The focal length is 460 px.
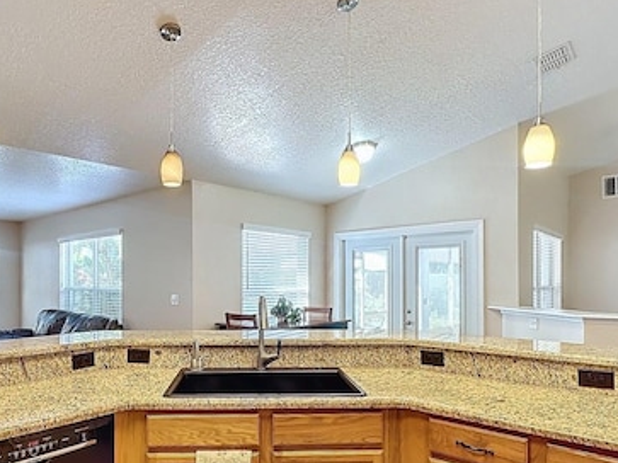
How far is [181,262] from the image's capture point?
17.4 feet

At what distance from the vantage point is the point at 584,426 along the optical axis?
1.61m

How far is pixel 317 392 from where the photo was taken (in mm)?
2006

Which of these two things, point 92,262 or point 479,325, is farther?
point 92,262

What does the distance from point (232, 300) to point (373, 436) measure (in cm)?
392

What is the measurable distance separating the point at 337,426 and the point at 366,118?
309cm

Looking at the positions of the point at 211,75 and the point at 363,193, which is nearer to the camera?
the point at 211,75

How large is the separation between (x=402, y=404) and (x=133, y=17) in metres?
2.43

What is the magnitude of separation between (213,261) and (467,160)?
3117 millimetres

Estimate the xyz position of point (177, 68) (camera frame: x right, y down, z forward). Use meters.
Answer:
(-0.89, -1.07, 3.15)

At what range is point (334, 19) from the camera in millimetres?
2978

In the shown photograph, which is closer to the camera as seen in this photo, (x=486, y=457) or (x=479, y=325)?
(x=486, y=457)

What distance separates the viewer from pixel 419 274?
5985 millimetres

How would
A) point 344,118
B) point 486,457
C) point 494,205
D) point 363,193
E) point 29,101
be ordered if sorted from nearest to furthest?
point 486,457, point 29,101, point 344,118, point 494,205, point 363,193

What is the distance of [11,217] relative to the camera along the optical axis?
7394mm

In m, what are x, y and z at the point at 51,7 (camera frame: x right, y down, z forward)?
(-1.34, -1.15, 2.40)

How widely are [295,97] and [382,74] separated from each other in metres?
0.66

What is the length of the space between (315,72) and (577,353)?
95.9 inches

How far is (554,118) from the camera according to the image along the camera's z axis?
4.94 metres

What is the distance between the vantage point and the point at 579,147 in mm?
5943

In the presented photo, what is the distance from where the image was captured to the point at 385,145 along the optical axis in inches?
200

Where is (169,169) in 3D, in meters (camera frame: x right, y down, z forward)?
(-0.76, -0.32, 2.45)

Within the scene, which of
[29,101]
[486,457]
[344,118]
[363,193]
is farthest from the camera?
[363,193]
